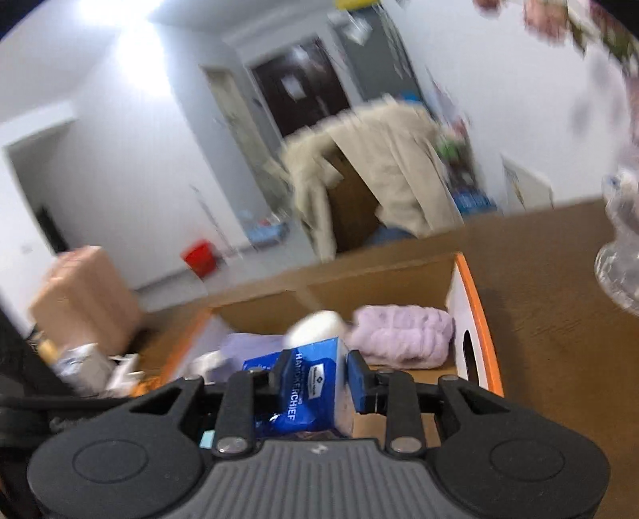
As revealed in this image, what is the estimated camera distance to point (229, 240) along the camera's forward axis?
288.2cm

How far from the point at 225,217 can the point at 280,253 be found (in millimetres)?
697

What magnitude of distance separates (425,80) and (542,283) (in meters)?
2.313

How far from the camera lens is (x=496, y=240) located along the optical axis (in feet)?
1.258

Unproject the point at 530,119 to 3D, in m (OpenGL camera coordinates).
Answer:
(0.692, 0.558, -0.676)

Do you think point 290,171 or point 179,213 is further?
point 179,213

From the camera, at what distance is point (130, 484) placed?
0.037 m

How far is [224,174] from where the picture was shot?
8.862ft

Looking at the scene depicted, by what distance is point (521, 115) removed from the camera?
28.35 inches

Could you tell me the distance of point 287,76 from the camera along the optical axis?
3.620 meters

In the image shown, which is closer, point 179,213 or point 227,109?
point 179,213

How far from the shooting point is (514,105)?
0.742 m

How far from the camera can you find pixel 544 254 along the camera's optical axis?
0.318 meters

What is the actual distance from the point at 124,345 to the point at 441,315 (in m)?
0.609

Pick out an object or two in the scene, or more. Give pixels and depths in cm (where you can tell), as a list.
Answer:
- pink fluffy band (401,335)
- pink suitcase (80,296): 44.5 cm
- white round sponge (316,325): 30.5 cm
- open cardboard box (473,315): 21.7 cm

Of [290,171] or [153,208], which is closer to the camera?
[290,171]

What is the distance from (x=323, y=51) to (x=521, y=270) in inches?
180.50

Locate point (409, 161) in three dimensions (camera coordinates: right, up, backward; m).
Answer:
(0.271, 0.392, -0.826)
